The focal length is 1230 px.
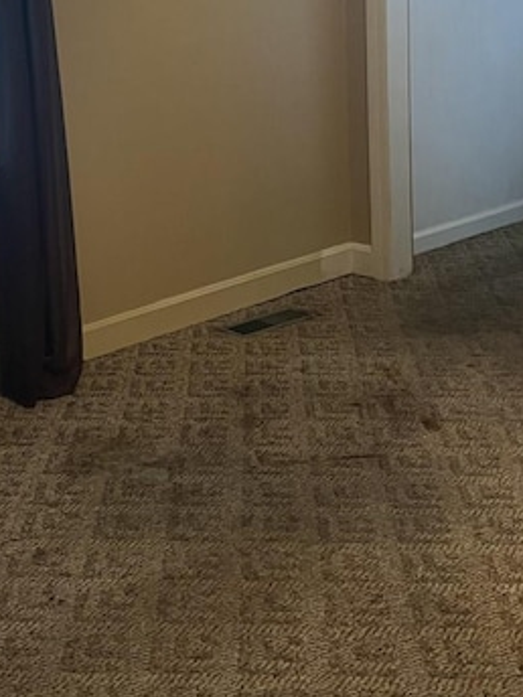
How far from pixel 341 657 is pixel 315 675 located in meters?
0.07

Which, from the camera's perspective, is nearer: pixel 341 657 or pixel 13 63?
pixel 341 657

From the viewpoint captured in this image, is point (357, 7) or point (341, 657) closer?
point (341, 657)

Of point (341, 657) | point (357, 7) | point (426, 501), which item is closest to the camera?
point (341, 657)

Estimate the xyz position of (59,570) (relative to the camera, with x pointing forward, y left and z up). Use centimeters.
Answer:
(262, 42, -46)

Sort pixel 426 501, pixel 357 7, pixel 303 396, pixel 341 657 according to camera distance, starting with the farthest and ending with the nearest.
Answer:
pixel 357 7
pixel 303 396
pixel 426 501
pixel 341 657

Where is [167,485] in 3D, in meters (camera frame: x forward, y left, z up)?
(2.98, 0.23, -0.32)

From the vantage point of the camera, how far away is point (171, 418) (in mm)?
3330

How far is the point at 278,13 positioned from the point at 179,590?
82.9 inches

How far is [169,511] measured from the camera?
286 cm

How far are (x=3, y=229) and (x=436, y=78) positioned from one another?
77.2 inches

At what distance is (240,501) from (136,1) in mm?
1523

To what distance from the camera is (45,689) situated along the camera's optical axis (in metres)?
2.26

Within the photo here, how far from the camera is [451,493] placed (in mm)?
2926

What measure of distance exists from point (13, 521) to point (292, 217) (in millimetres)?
1758

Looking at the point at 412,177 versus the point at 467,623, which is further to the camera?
the point at 412,177

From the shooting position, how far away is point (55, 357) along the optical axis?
134 inches

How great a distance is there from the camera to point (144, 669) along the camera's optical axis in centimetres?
231

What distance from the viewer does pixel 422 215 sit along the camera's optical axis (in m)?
4.61

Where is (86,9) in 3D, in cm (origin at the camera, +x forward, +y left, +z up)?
(338, 49, 96)

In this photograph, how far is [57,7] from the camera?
330 cm

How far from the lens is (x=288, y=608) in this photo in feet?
8.21

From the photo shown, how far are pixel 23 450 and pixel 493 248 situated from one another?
2.23 m
